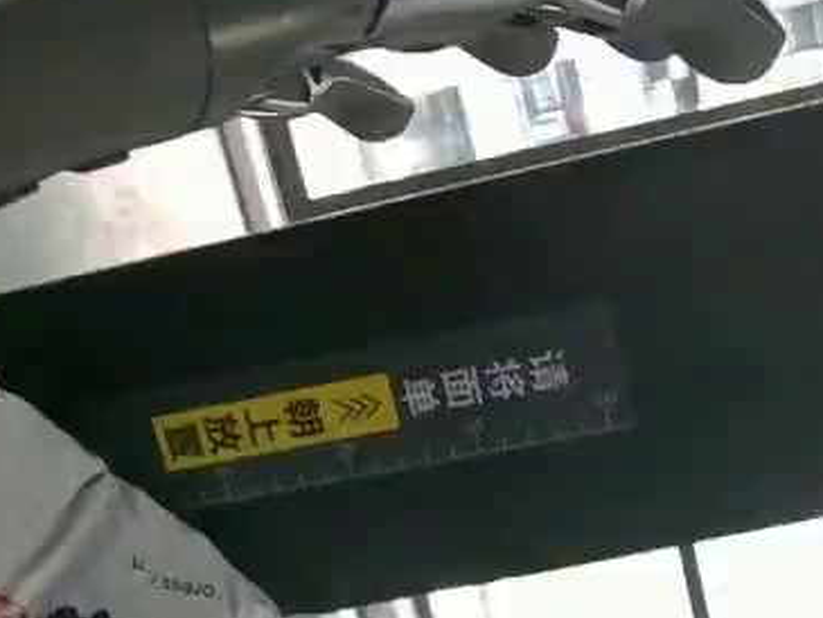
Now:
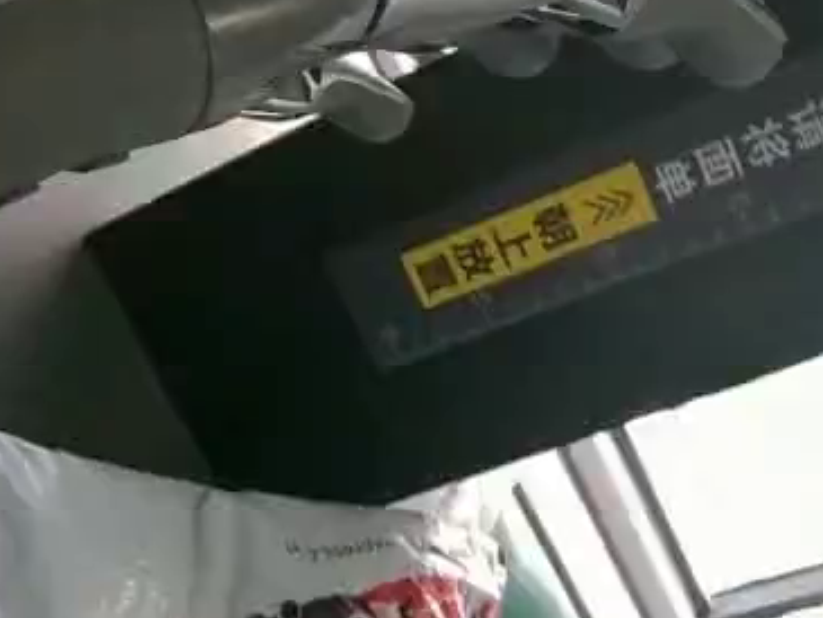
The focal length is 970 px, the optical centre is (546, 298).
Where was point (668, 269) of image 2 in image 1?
[403, 473]
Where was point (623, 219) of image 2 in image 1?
[368, 422]
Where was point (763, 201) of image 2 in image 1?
[495, 429]
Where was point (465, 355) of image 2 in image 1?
[200, 521]
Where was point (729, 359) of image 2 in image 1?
[447, 563]
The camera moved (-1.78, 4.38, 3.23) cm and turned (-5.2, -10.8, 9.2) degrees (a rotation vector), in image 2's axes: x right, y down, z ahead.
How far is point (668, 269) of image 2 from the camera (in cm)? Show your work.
Same point in image 1: (403, 473)
Lens distortion: small
Corrected for the turn = (403, 473) rotated by (5.2, 10.8, -9.2) degrees = (609, 388)
Disparity in y = 388 - 269 = 119 px
Pixels from centre = 388 - 298 = 90 px
Depth = (focal length * move down - pixels from centre * move ahead) / disparity = (970 * 4.38 - 90 * 3.23) / 119 = (4248.6 - 290.7) / 119 = 3957.9 / 119 = 33.3 cm
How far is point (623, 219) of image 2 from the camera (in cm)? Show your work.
Same point in image 1: (368, 422)
Lens distortion: small
Corrected for the turn = (368, 422) rotated by (5.2, 10.8, -9.2) degrees = (567, 344)
Disparity in y = 344 - 219 = 125 px
Pixels from centre = 344 - 298 = 46 px
Depth = (focal length * move down - pixels from centre * move ahead) / disparity = (970 * 4.38 - 46 * 3.23) / 125 = (4248.6 - 148.58) / 125 = 4100.02 / 125 = 32.8 cm
